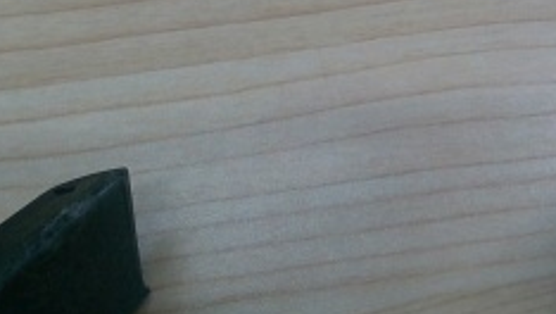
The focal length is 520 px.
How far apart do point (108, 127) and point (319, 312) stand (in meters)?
0.06

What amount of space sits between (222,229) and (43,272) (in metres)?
0.04

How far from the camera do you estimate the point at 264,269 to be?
9.6 cm

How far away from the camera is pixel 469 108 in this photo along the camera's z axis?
0.11 meters

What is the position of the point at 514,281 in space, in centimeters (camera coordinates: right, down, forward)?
(4.4, 2.3, 9.1)

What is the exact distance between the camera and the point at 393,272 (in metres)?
0.09

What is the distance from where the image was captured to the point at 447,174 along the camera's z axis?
0.333 ft

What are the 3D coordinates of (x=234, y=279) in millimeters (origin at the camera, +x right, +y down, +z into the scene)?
(-8, 23, 96)

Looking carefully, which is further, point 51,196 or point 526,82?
point 526,82

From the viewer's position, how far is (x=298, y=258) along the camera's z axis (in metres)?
0.10

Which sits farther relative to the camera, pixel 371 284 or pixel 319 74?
pixel 319 74

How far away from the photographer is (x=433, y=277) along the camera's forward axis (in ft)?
0.30

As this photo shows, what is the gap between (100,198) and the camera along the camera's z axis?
76 mm

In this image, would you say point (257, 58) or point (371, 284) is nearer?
point (371, 284)

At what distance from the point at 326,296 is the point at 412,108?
0.04 m

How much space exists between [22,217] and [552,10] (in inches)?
4.63

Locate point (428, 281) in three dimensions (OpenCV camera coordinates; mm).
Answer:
(28, 23, 92)

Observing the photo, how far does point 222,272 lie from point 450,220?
4.5 cm

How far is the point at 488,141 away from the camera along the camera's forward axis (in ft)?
0.34

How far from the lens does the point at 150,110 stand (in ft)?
0.37
